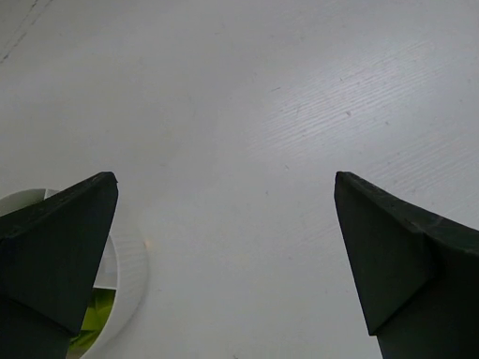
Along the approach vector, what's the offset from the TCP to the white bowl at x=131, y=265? 1.2 in.
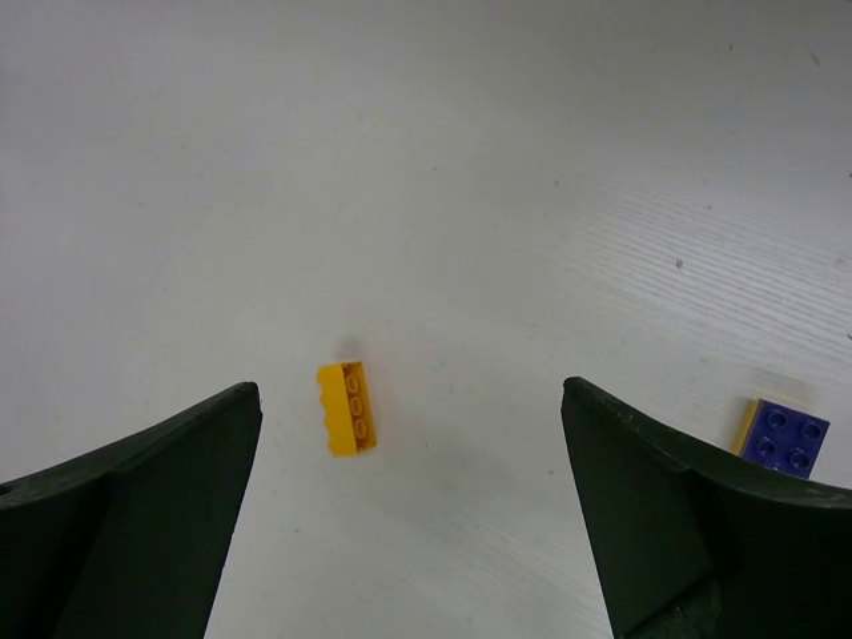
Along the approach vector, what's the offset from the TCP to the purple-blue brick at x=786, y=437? 1.9 in.
